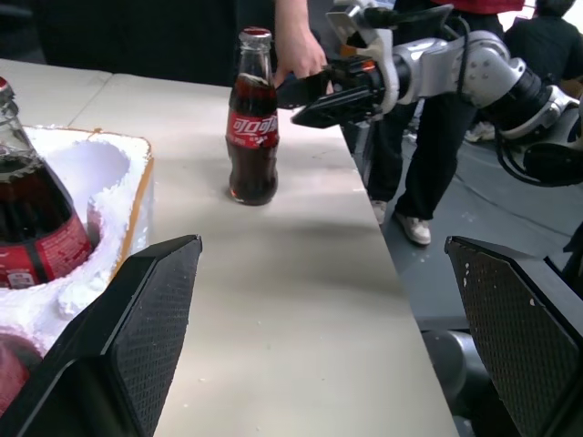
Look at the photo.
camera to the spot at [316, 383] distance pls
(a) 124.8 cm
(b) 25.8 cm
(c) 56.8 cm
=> (b)
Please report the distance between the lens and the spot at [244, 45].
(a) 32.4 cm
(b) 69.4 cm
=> (a)
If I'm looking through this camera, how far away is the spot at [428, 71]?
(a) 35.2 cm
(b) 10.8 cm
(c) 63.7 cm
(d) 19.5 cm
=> (a)
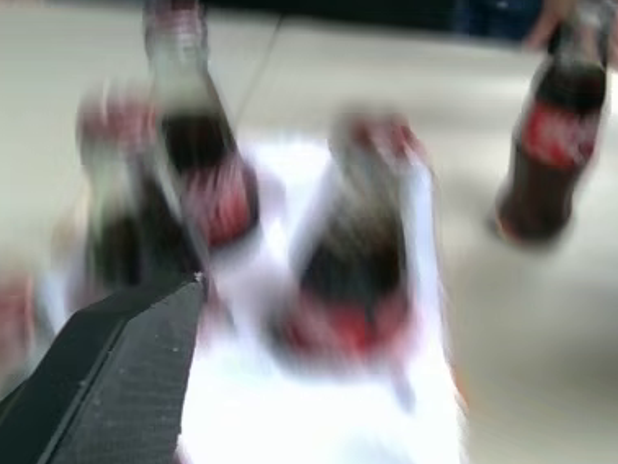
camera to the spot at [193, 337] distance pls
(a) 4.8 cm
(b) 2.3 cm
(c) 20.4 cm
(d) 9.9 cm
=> (d)
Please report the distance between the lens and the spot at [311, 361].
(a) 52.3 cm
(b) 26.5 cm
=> (b)
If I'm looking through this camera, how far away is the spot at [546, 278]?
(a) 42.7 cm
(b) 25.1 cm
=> (a)
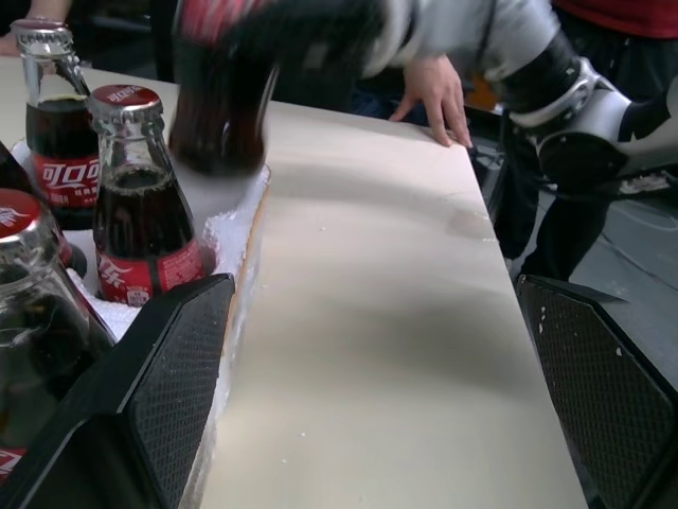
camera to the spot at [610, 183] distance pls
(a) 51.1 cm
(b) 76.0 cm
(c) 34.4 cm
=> (c)
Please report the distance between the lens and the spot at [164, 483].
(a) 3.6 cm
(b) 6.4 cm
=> (b)
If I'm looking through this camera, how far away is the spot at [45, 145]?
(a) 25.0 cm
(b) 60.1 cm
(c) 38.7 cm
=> (a)
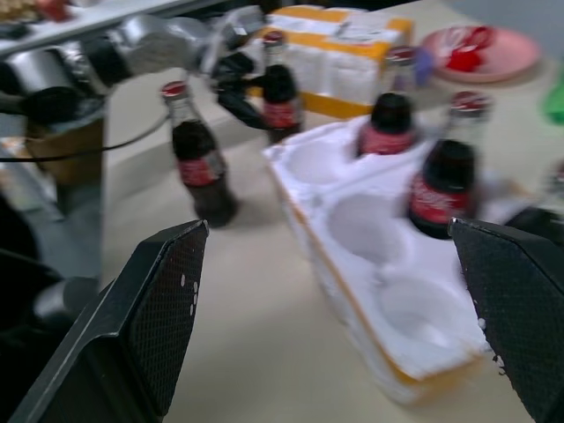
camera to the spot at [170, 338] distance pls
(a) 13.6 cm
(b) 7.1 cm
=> (b)
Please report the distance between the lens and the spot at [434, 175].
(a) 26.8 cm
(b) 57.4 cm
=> (a)
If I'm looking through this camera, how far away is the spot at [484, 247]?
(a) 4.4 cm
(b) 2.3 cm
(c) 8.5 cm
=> (c)
